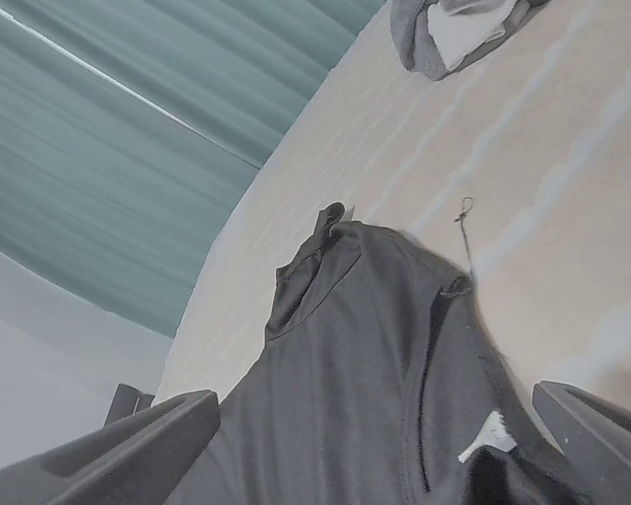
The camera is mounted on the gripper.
From where this photo was taken, how far away is point (466, 378), in feet?
Answer: 0.5
From where this photo was taken, how far away is point (304, 284), in feet?
Answer: 1.2
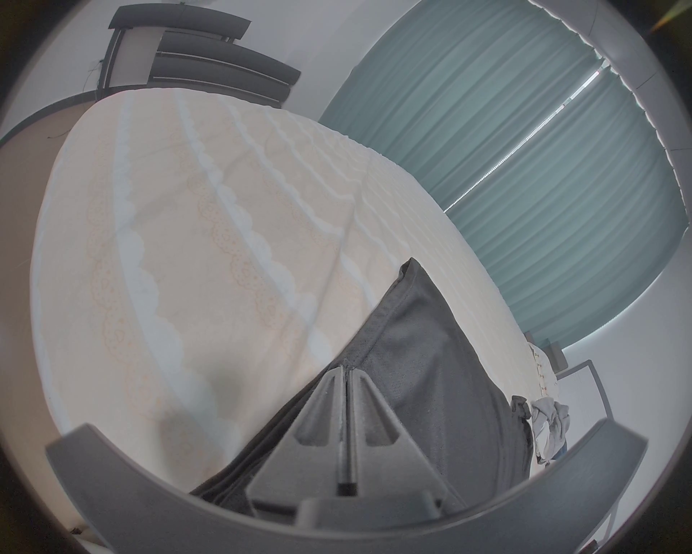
From where this photo was taken, how far away is point (318, 377), in feet?
Answer: 0.3
From where this photo was taken, how far away is point (314, 295), in feet?
Answer: 0.4
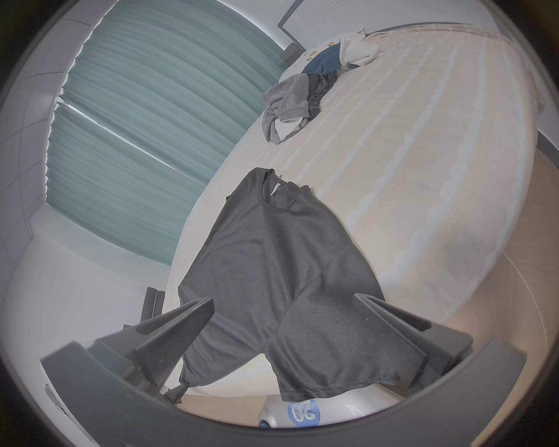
From where this photo was taken, how far away is point (387, 119), in feet?
Answer: 0.6
From where this photo was taken, how far away is point (256, 111), in feet?
Answer: 4.4
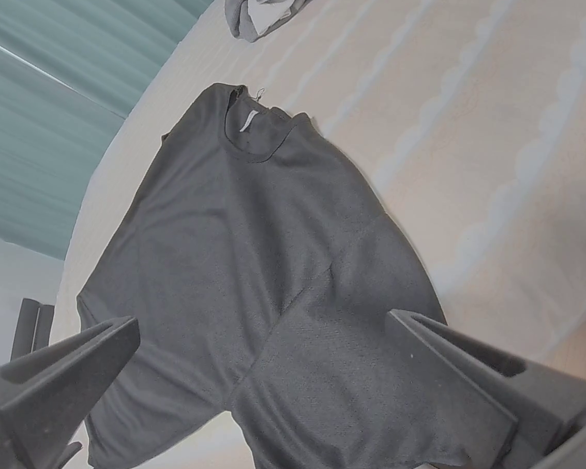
From where this photo was taken, how far away is point (486, 100), in feet?
Answer: 0.5
From where this photo was taken, how far away is point (324, 216), in feet?
Answer: 0.7
